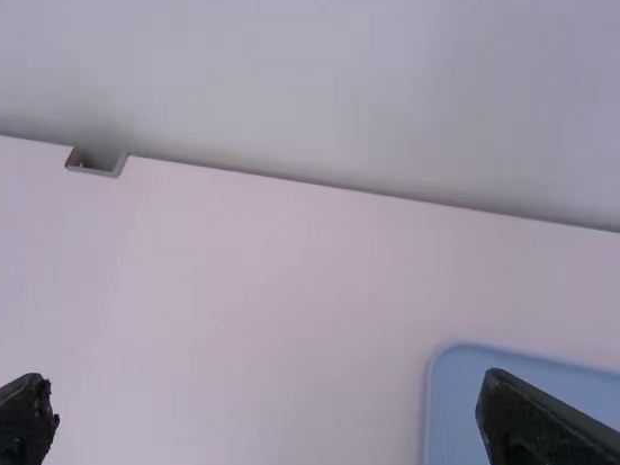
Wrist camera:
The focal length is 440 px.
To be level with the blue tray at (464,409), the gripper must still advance 18.3 centimetres.
